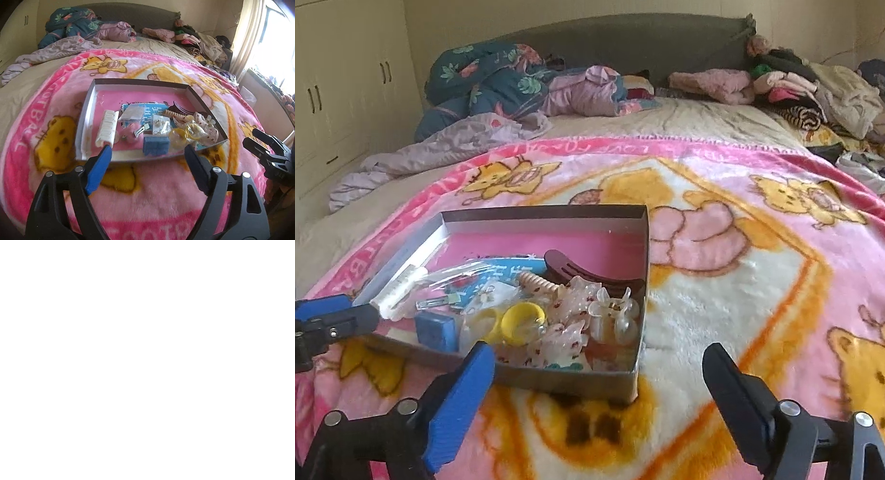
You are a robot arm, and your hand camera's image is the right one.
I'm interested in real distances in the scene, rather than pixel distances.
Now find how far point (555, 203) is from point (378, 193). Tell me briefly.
About 75.6 centimetres.
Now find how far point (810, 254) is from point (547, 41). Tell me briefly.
About 216.9 centimetres.
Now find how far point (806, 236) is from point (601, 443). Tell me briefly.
About 35.7 centimetres.
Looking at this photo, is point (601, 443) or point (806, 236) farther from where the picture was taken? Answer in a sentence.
I'd go with point (806, 236).
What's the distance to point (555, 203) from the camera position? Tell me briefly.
About 45.7 centimetres.
